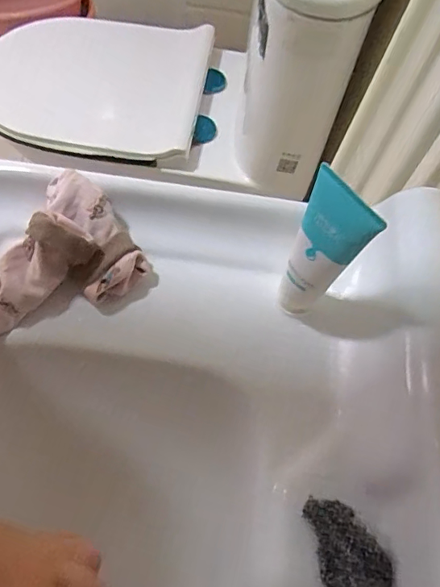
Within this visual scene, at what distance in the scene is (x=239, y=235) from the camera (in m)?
0.486

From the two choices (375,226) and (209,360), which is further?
(209,360)

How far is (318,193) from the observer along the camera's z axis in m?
0.363

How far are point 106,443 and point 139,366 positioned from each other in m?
0.085

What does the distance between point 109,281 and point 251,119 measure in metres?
0.608

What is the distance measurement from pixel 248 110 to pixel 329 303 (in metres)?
0.577

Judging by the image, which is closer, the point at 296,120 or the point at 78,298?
the point at 78,298

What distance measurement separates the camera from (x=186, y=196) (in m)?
0.482

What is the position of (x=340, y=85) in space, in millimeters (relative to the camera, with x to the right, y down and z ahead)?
(178, -310, 761)

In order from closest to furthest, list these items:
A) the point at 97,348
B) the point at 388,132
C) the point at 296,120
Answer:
the point at 97,348 < the point at 388,132 < the point at 296,120

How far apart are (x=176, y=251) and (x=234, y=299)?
7.3cm

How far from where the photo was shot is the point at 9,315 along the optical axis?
1.410 ft

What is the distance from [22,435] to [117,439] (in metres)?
0.091

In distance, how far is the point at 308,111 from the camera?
2.732ft

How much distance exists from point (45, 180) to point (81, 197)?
0.182ft

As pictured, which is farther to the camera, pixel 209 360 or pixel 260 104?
pixel 260 104

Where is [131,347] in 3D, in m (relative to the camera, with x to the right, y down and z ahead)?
(-0.081, 0.050, 0.458)

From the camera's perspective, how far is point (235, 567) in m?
0.458

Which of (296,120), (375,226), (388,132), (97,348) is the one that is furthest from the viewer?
(296,120)

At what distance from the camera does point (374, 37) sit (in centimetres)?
66.6

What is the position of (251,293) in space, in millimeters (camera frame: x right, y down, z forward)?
(30, 0, 484)

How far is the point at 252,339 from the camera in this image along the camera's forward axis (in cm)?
47.2

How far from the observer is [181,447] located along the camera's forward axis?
1.535 feet
